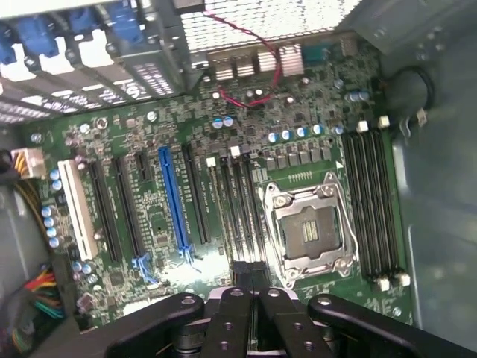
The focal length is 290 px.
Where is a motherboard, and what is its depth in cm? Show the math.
Pixel: (165, 192)
Edge pixels: (46, 225), (393, 179)
Apparent size = √((393 − 46)² + (225 − 179)²) = 350 px
Real size ≈ 31.4 cm
Distance = focal length × real size ÷ apparent size = 290 × 31.4 ÷ 350 = 26.0 cm
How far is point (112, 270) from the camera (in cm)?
26.4
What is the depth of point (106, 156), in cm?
25.6
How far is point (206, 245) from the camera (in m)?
0.267
